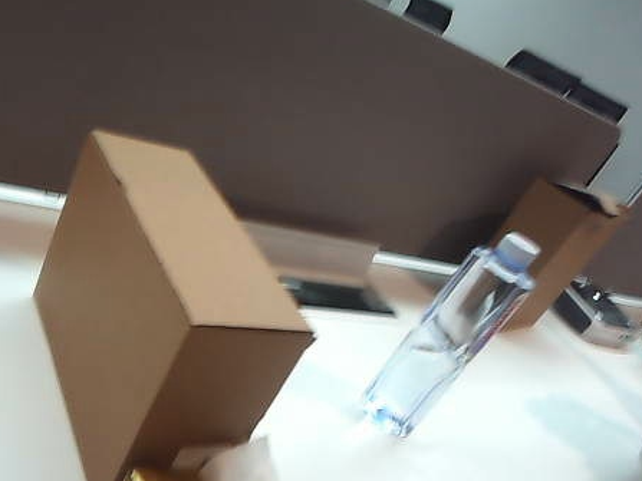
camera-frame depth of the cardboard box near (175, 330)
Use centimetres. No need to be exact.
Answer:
roughly 37 centimetres
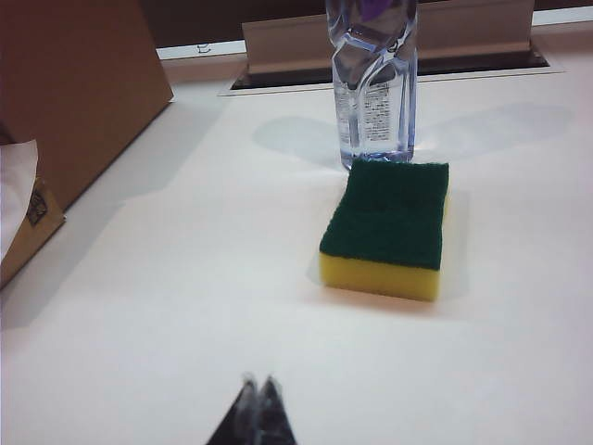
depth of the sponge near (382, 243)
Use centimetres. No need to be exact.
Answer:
roughly 25 centimetres
